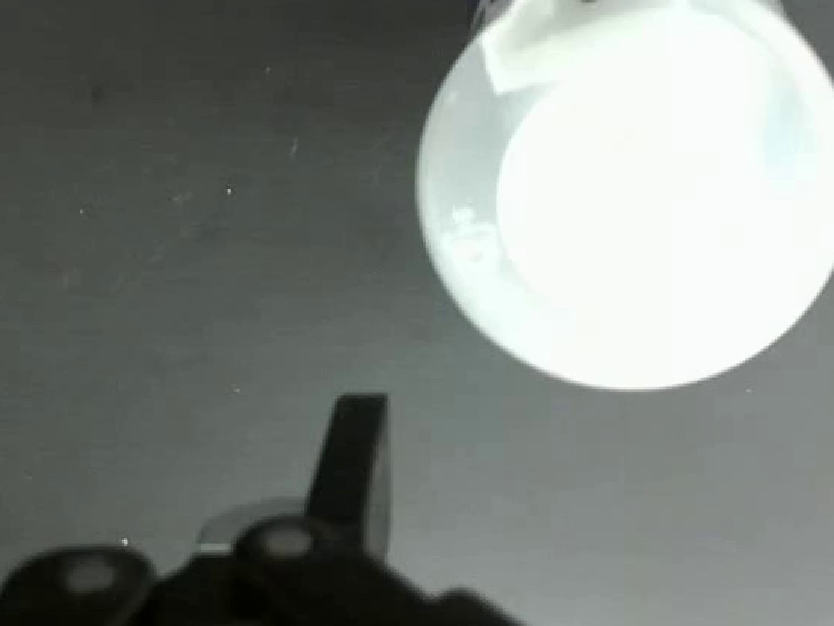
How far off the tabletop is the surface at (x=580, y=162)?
Roughly 0.222 meters
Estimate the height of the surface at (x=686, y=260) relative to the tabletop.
Roughly 0.225 meters
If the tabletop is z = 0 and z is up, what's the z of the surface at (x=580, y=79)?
Roughly 0.219 meters
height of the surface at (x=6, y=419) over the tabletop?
Roughly 0.000 meters
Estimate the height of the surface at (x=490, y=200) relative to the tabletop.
Roughly 0.221 meters
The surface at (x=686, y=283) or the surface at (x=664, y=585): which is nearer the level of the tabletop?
The surface at (x=664, y=585)
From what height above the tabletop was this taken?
Roughly 0.358 meters
